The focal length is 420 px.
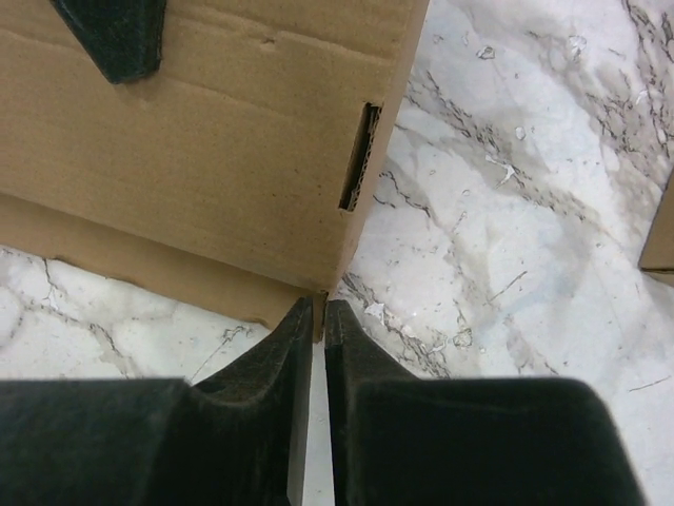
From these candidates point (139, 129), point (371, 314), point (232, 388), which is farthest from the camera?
point (371, 314)

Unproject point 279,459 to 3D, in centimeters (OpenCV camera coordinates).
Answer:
(-1.2, 4.0, 8.1)

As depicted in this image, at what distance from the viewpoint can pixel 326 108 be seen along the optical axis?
0.338 ft

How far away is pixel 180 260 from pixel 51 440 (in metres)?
0.148

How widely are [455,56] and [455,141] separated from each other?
0.041 m

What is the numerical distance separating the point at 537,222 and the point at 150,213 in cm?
16.8

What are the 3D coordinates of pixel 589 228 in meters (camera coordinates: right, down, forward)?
(0.120, -0.013, 0.198)

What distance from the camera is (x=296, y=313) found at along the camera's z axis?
128 millimetres

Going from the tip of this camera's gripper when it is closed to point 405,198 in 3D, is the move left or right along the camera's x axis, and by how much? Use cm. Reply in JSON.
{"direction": "right", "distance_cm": 3.8}

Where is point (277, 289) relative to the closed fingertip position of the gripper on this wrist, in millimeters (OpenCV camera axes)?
(-19, -4, 22)

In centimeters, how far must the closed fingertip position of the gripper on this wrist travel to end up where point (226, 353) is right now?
6.3

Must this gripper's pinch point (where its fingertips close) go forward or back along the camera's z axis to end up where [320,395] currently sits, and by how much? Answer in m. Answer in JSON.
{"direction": "forward", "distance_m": 0.040}

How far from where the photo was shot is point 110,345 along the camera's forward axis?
18.4cm

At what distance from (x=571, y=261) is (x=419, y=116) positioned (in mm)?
100

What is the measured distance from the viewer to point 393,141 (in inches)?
7.63

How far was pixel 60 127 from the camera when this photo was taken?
121mm

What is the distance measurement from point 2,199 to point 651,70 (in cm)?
30.2

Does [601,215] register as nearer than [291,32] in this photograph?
No

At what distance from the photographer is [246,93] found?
0.345ft

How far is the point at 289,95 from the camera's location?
0.339ft

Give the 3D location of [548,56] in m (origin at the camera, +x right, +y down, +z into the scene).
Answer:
(0.101, -0.096, 0.199)

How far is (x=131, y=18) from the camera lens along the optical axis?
0.095 metres

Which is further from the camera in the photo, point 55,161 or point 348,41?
point 55,161

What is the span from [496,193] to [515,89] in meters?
0.052

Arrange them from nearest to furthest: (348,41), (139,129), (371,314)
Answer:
(348,41), (139,129), (371,314)

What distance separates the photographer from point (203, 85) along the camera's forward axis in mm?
106

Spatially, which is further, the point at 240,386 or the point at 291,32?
the point at 291,32
